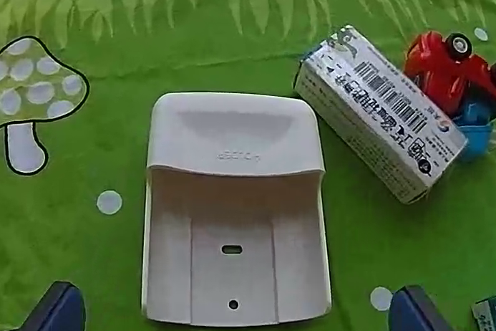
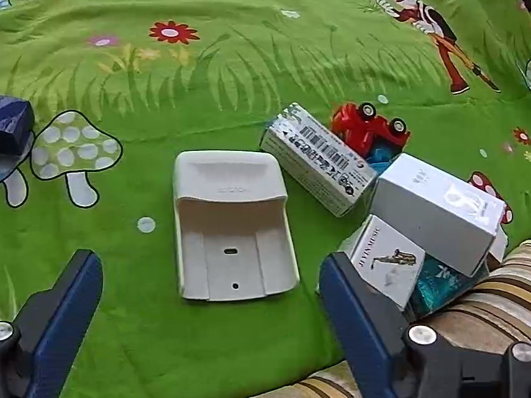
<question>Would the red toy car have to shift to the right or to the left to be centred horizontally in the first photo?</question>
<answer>Left</answer>
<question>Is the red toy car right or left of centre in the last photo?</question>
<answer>Right</answer>
